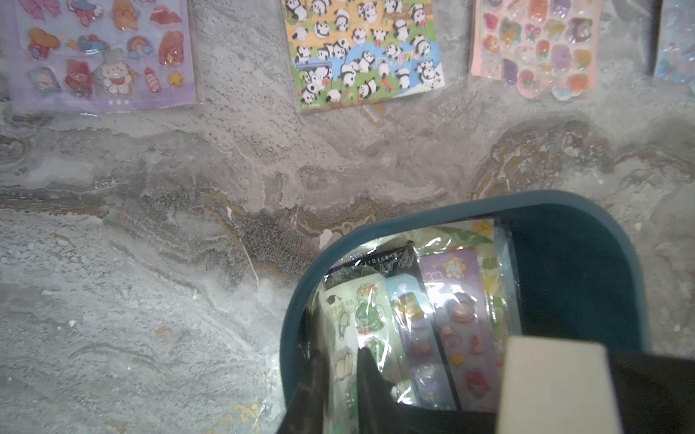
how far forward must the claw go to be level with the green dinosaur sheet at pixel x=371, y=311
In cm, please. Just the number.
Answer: 3.9
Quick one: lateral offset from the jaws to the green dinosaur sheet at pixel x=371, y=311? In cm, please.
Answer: right 1.7
